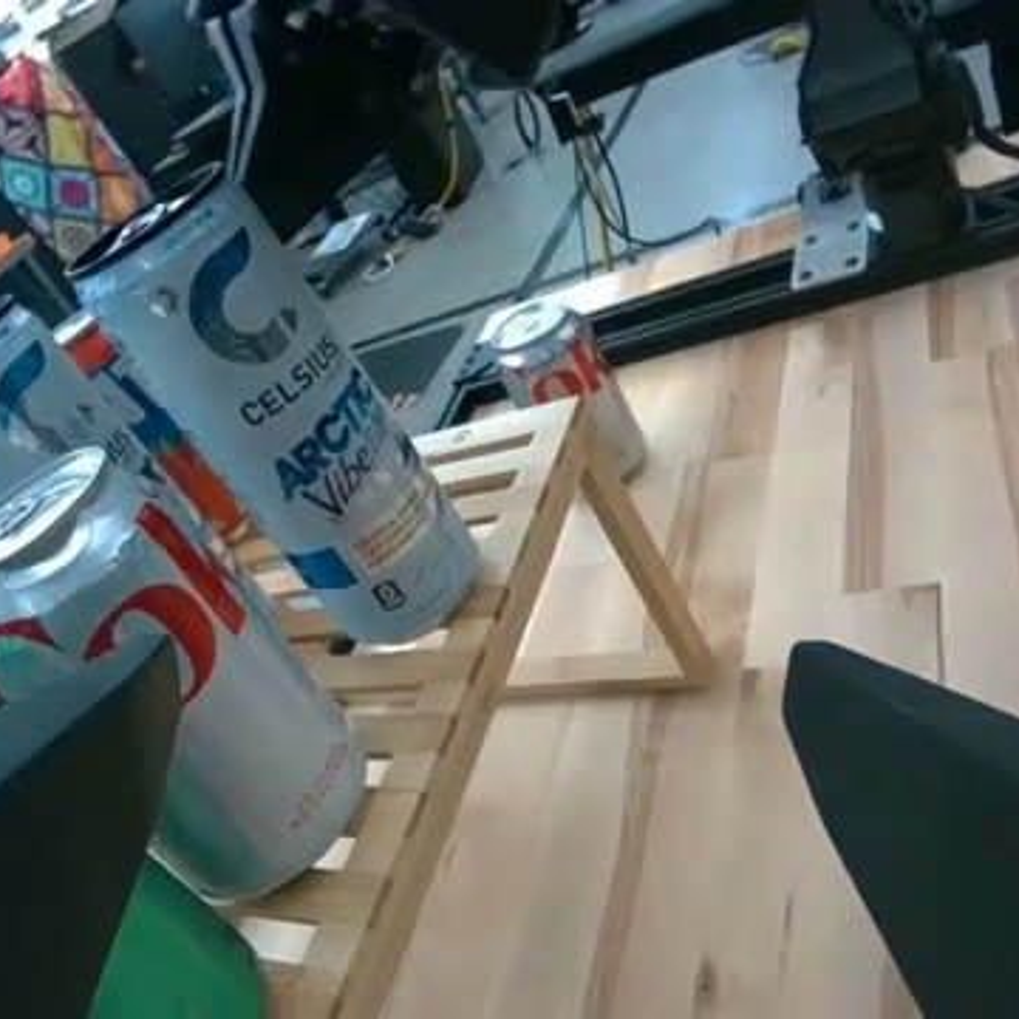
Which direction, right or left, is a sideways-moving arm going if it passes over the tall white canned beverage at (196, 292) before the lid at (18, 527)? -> Left.
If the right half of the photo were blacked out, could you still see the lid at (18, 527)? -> Yes.
